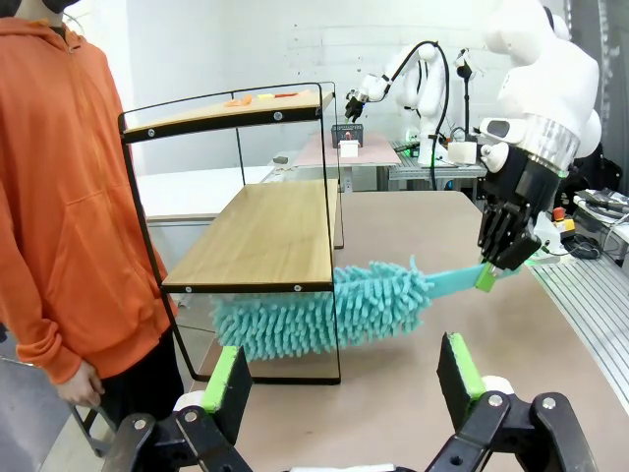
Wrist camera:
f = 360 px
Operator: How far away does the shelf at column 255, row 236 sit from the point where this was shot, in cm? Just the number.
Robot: 49.4
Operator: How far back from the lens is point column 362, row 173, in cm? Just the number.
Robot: 287.7
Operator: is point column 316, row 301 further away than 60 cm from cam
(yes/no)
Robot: No.
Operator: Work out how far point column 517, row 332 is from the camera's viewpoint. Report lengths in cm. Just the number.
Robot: 49.0
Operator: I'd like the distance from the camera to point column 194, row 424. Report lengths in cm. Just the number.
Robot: 9.0
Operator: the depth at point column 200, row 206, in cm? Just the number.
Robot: 114.0
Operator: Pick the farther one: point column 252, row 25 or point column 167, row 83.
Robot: point column 252, row 25
